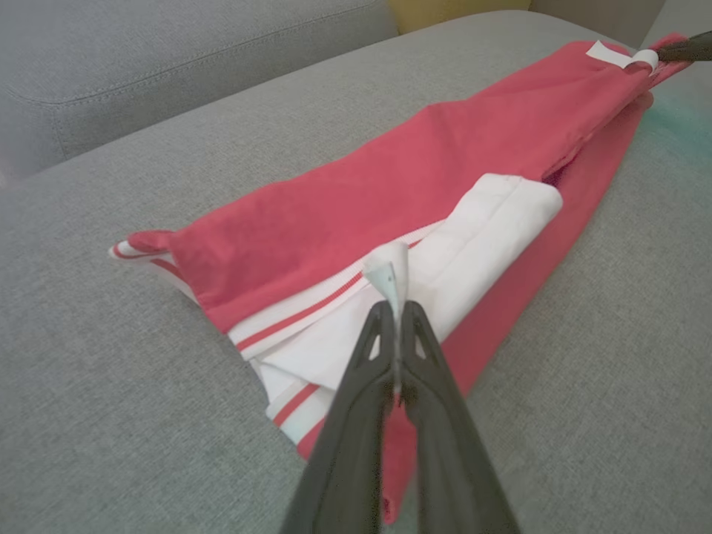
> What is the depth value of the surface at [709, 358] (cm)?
It's about 17.5 cm away.
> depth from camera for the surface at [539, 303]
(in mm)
Its depth is about 183 mm.
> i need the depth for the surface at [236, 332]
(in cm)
The camera is 15.8 cm from the surface at [236, 332].
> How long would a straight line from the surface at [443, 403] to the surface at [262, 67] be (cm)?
The distance is about 51.5 cm.
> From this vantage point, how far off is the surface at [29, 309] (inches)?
7.3 in from the camera.
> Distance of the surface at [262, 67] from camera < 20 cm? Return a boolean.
False
